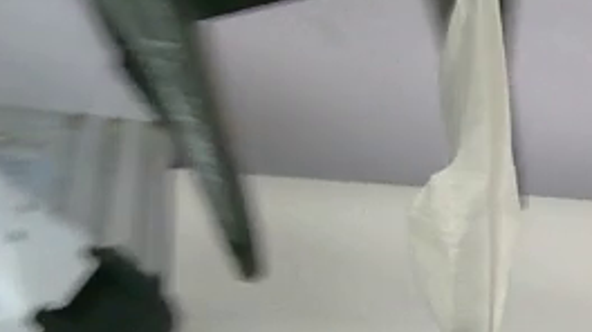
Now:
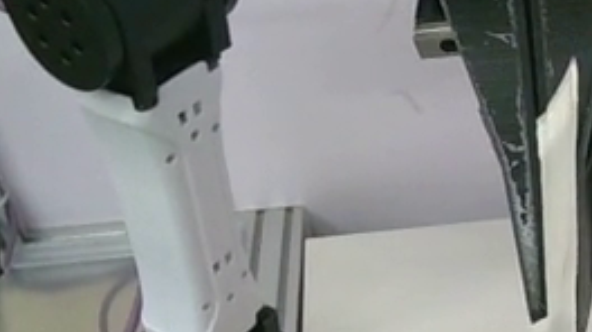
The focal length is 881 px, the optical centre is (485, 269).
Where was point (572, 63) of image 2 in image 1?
moved
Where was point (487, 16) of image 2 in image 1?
moved
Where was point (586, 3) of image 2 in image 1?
moved
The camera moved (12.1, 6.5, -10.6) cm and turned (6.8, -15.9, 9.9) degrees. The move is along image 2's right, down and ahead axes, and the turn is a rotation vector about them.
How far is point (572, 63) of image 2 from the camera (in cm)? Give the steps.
Match in image 1: it moved, so can't triangulate
Depth by eye ≈ 18.6 cm
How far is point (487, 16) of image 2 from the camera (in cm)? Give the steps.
Match in image 1: it moved, so can't triangulate
Depth by eye ≈ 18.6 cm
